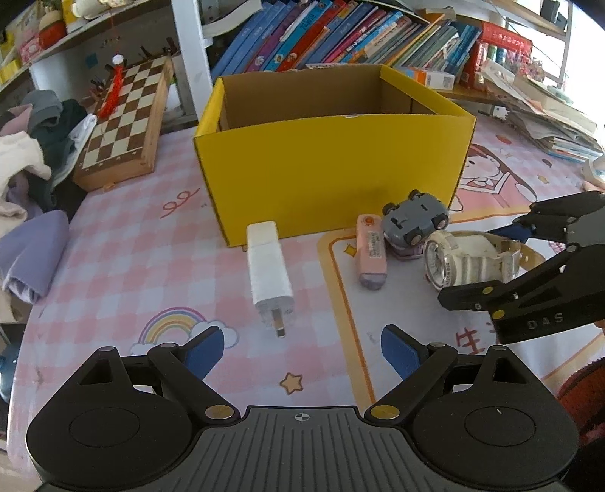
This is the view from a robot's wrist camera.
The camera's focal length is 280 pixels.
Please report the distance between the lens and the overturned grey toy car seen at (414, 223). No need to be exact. The distance from the camera to the overturned grey toy car seen at (414, 223) comes out to 221 mm.
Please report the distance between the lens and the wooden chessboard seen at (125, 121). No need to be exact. The distance from the camera to the wooden chessboard seen at (125, 121) comes out to 357 mm.
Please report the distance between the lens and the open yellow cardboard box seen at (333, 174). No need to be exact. The distance from the camera to the open yellow cardboard box seen at (333, 174) comes out to 224 mm.
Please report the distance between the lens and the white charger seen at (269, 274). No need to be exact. The distance from the camera to the white charger seen at (269, 274) comes out to 194 mm.
